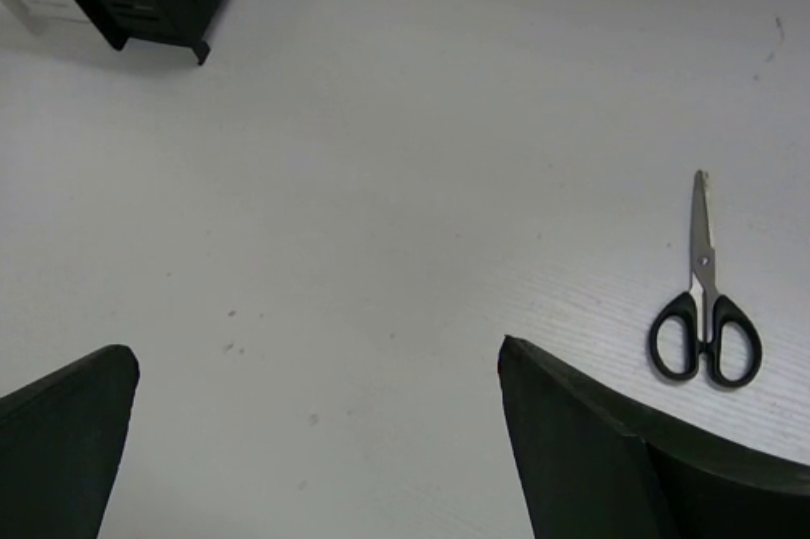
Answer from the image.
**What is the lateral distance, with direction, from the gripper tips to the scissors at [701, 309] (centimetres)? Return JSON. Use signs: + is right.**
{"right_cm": 24.6}

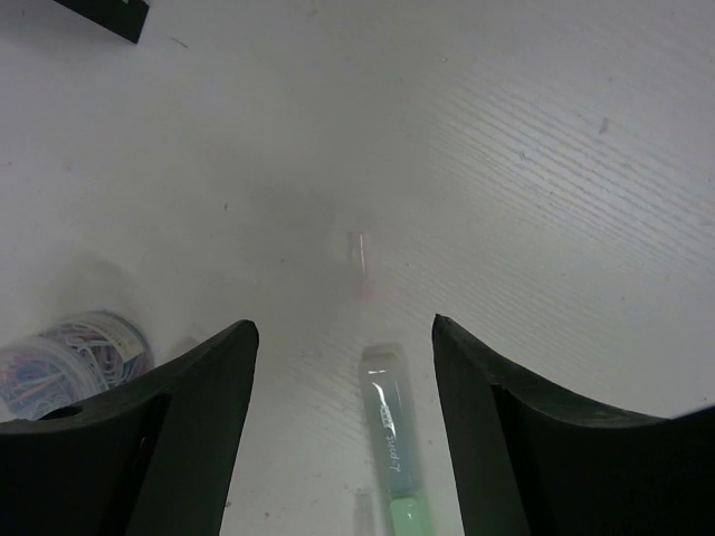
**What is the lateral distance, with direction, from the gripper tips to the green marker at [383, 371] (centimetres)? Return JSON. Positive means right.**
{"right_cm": 1.8}

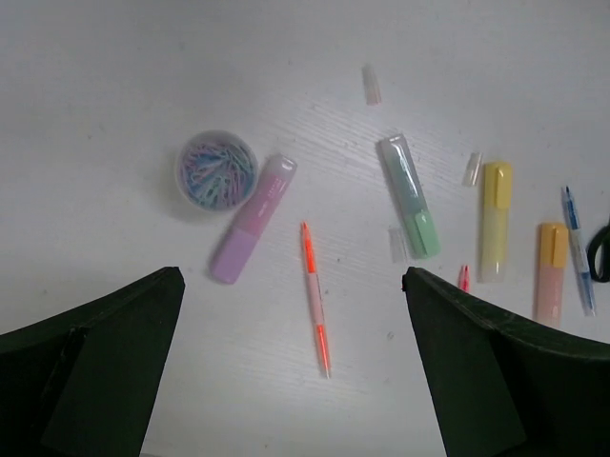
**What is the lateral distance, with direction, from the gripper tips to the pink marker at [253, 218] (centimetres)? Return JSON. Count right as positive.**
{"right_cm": -3.9}

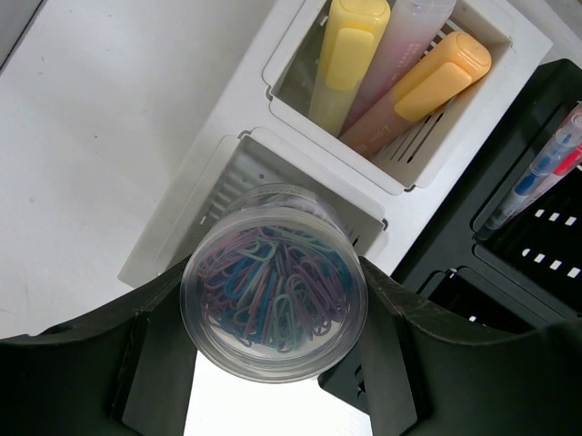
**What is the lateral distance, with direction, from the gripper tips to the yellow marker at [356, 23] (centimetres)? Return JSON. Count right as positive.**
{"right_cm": 3.1}

